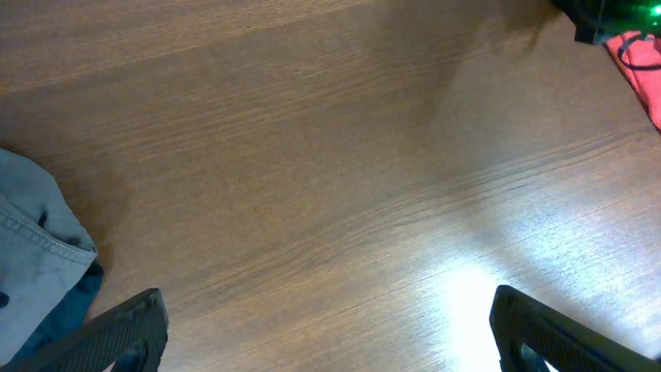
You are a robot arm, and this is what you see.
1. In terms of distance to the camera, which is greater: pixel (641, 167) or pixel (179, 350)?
pixel (641, 167)
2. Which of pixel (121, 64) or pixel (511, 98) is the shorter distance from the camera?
pixel (121, 64)
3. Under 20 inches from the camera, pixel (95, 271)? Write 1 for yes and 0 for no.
1
